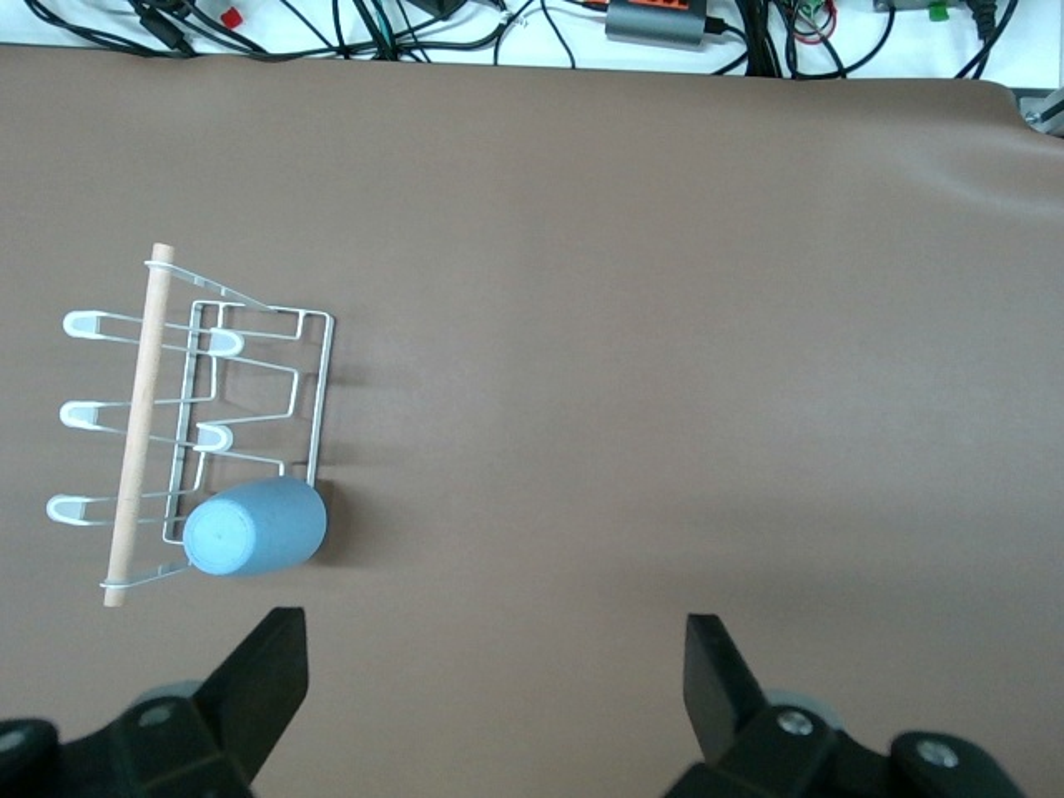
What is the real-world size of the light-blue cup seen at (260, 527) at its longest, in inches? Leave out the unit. 4.5
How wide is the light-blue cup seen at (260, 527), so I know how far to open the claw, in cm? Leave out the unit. 6.5
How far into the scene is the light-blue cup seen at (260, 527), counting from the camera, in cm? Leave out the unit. 44.9
